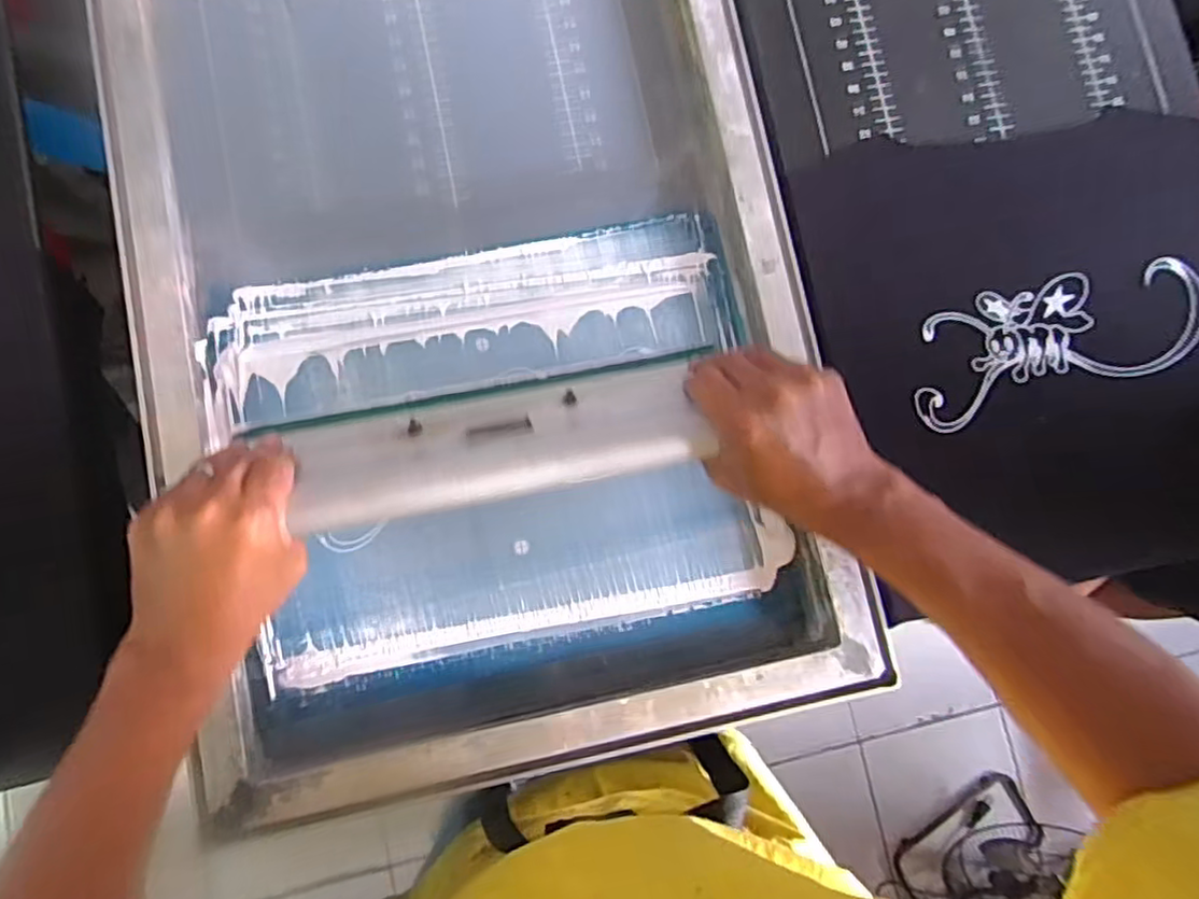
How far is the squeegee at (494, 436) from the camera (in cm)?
44.9
